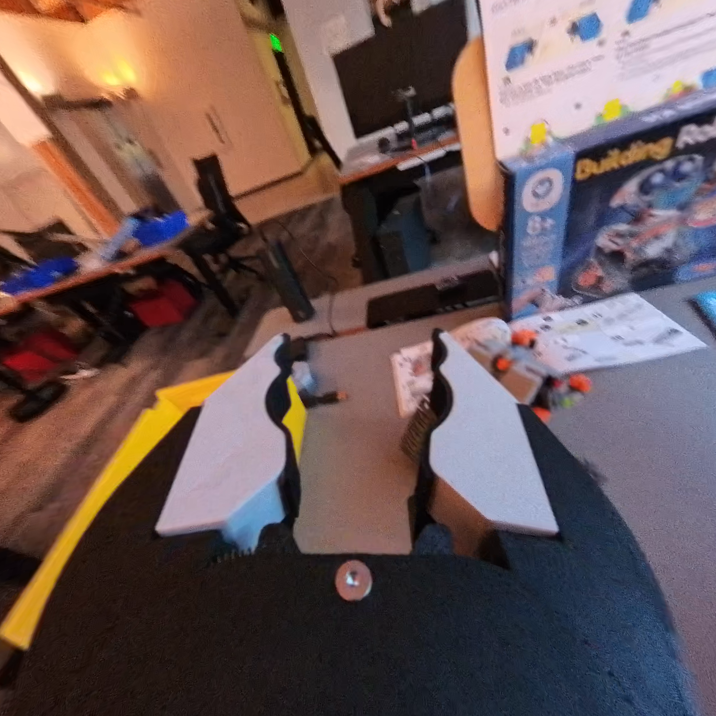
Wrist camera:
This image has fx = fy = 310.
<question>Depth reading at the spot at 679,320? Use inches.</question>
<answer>15.6</answer>
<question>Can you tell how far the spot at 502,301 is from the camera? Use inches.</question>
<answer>19.2</answer>
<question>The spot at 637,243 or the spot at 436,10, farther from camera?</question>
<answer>spot at 436,10</answer>
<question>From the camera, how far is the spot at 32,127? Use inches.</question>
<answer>93.6</answer>
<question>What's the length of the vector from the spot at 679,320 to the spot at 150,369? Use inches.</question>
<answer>108.5</answer>
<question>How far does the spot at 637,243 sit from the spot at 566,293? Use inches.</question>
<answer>3.7</answer>
